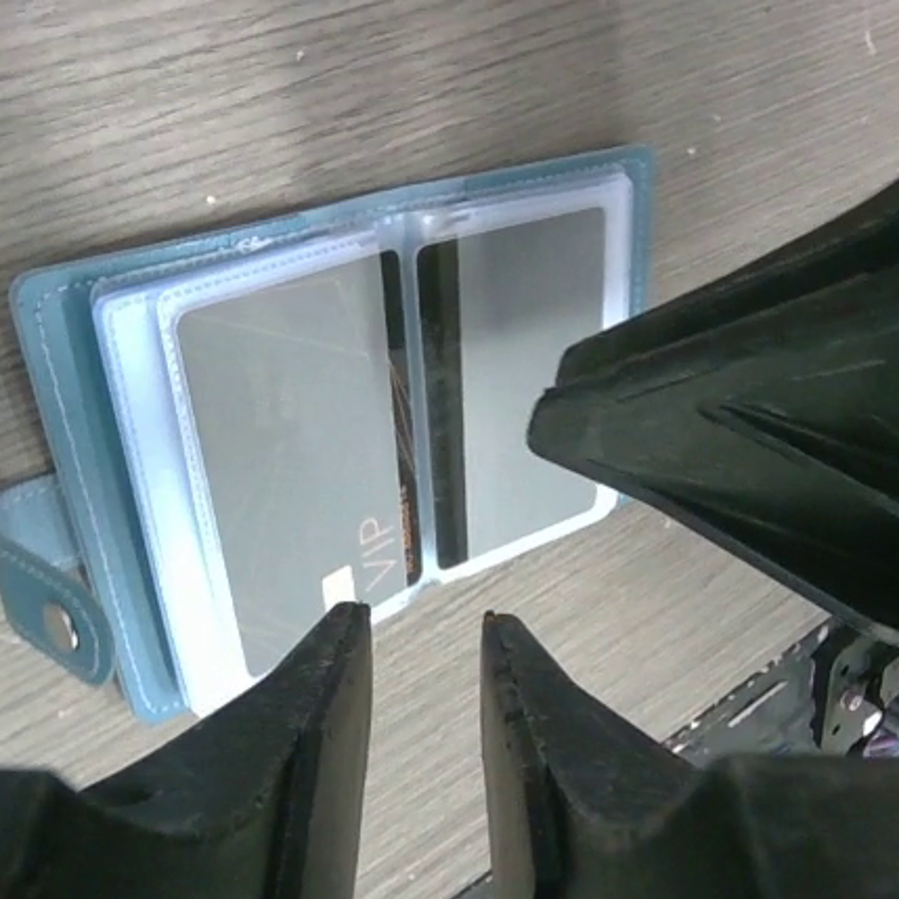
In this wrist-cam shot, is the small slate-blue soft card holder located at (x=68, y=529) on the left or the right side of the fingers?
left
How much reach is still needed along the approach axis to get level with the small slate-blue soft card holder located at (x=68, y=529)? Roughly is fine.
3 cm
